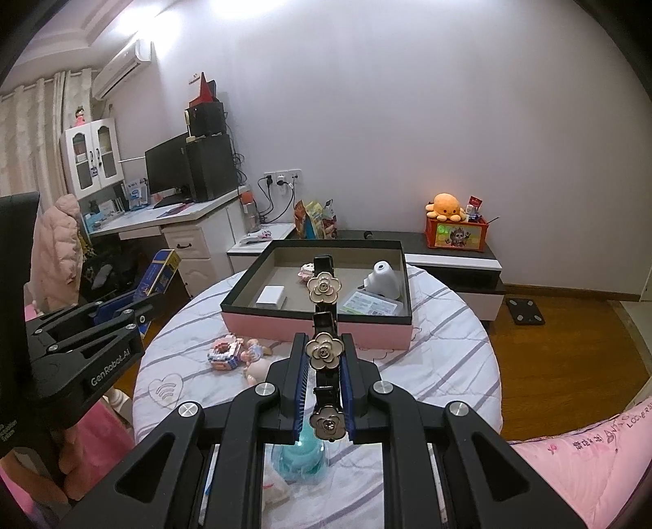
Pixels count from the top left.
Give an estimate of the distance between the round table at pixel (x=448, y=346) and the fragile black flower-studded hair clip at pixel (x=324, y=349).
=> ~28.8cm
How far off is the fragile black flower-studded hair clip at pixel (x=324, y=349) from whoever took this picture?
=> ~9.8cm
Out of the spot at pixel (x=404, y=403) and the round table at pixel (x=448, y=346), which one is the farther away?
=> The round table at pixel (x=448, y=346)
How far into the scene is the spot at pixel (x=499, y=291), counting from the camera?
=> ~104.4cm
